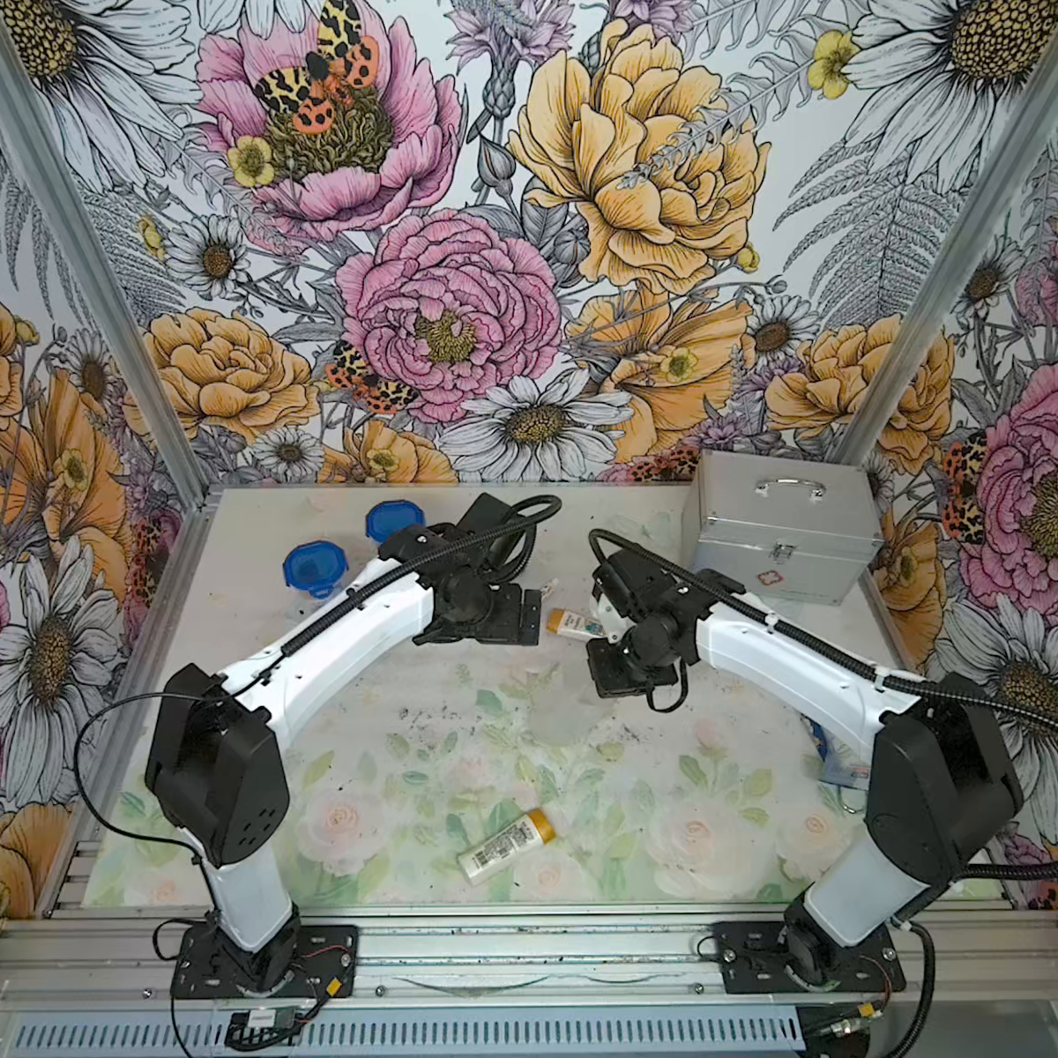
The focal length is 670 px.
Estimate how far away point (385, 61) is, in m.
0.778
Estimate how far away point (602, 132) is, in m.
0.831
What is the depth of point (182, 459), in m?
1.202
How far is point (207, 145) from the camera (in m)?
0.837
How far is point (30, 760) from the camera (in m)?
0.826
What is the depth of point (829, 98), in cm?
80.1
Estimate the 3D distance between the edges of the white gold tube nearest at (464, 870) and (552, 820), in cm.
12.3
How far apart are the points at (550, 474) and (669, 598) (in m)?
0.661
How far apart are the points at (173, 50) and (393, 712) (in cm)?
85.1
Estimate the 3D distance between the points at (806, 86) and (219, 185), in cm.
73.3
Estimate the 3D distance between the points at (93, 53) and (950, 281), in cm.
113.5
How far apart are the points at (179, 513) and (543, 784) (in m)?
0.824
